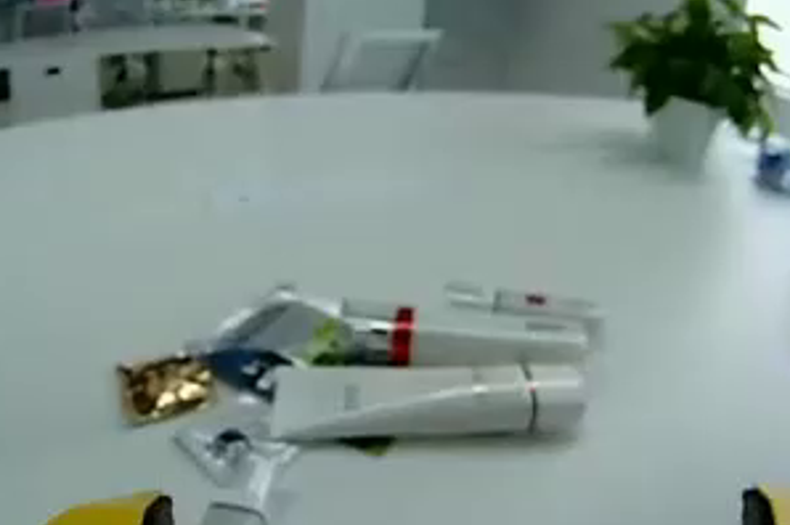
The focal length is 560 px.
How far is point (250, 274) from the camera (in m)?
0.467
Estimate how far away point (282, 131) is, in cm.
89.4
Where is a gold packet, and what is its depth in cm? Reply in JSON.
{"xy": [160, 388], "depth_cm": 32.2}
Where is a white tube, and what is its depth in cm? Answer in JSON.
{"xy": [319, 401], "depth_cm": 32.1}
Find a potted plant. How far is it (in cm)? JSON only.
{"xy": [695, 59], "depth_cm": 92.4}
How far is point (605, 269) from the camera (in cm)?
56.3
